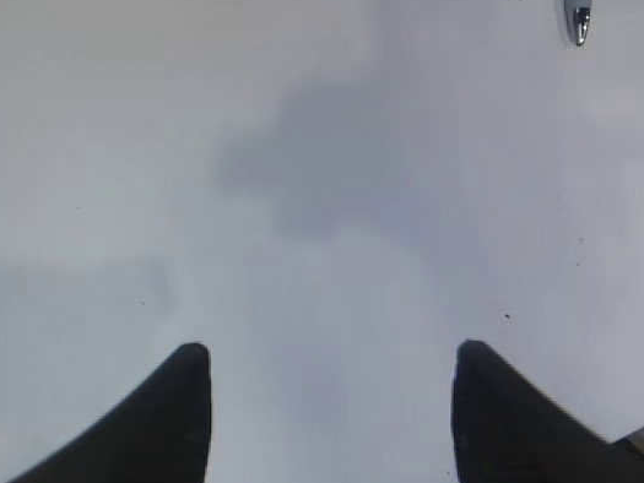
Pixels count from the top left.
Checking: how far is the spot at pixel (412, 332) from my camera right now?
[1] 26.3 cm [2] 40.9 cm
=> 1
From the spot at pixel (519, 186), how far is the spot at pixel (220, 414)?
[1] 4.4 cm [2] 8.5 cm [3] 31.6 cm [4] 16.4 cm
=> 4
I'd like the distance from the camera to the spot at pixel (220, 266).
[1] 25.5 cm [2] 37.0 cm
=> 1
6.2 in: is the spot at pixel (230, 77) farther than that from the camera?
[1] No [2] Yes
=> 2
